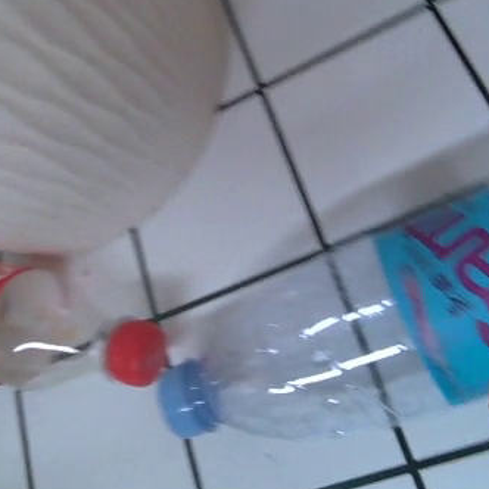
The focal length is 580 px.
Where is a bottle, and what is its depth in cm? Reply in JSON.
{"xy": [355, 312], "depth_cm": 26.2}
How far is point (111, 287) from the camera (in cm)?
33.5
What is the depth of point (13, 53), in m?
0.195
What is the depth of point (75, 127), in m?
0.241
